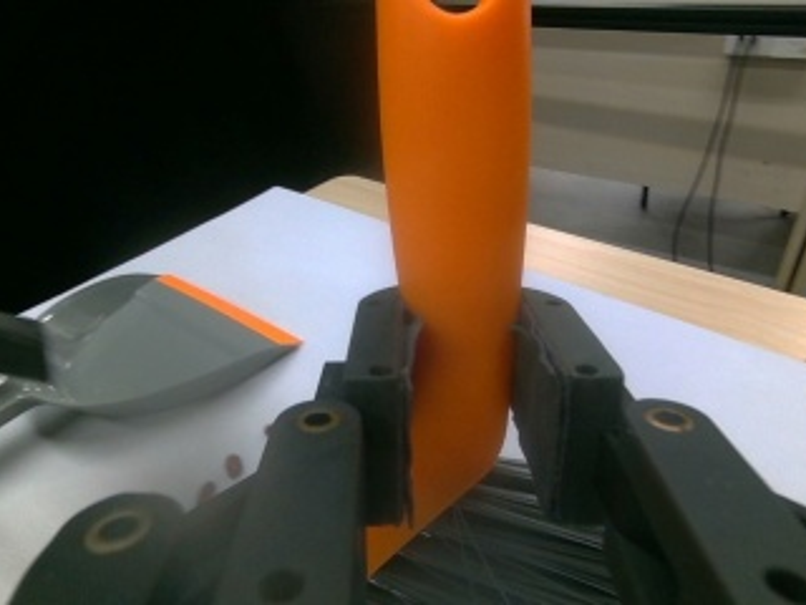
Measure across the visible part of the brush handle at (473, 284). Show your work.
Actual size ≈ 2.1 cm
Endpoints: (398, 283), (519, 286)
Size in the image = √((519 − 398)² + (286 − 283)²) = 121 px
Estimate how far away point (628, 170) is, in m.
1.400
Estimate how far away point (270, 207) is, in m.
0.584
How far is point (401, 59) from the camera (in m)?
0.081
